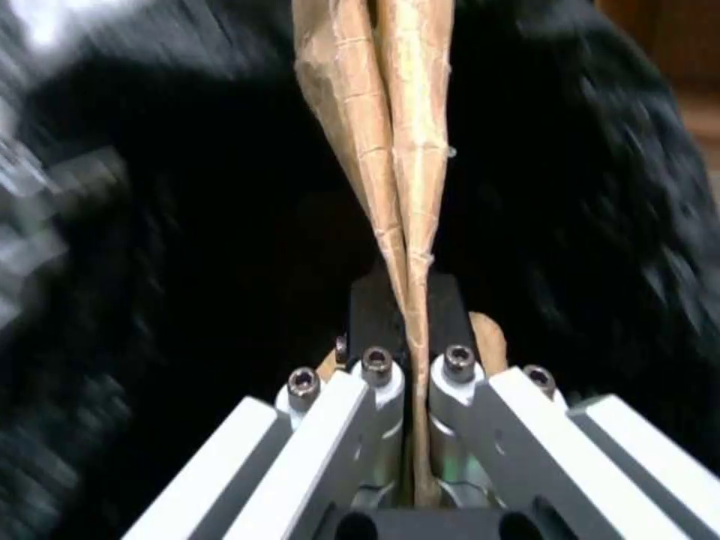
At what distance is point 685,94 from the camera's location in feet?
2.775
